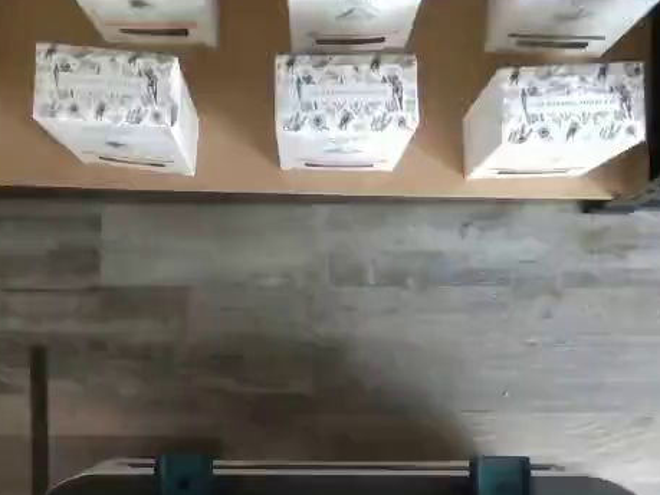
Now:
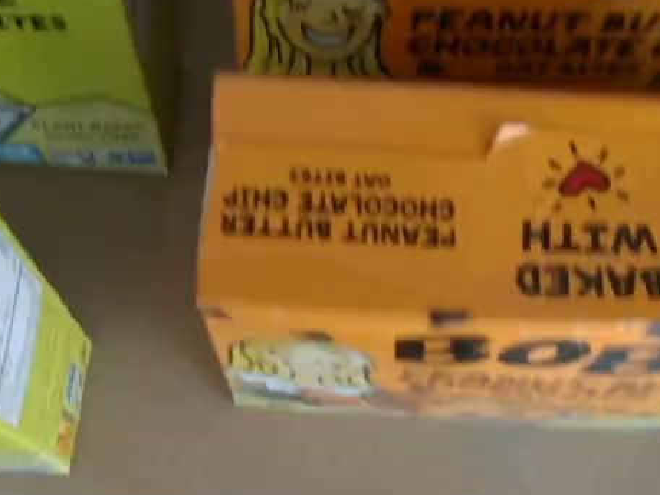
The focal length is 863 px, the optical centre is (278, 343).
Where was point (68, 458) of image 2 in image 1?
out of view
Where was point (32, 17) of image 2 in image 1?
out of view
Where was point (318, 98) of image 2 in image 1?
out of view
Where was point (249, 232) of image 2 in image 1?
out of view
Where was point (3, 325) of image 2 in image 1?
out of view
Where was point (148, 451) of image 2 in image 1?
out of view
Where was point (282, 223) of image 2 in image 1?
out of view
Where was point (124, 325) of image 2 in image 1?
out of view
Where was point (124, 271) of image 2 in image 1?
out of view
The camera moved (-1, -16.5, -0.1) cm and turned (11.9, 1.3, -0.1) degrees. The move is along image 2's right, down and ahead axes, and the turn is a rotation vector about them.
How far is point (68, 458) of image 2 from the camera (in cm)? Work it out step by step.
Same point in image 1: out of view, so can't triangulate
Depth by eye ≈ 30.2 cm
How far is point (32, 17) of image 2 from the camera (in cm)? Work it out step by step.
Same point in image 1: out of view, so can't triangulate
Depth by eye ≈ 24.2 cm
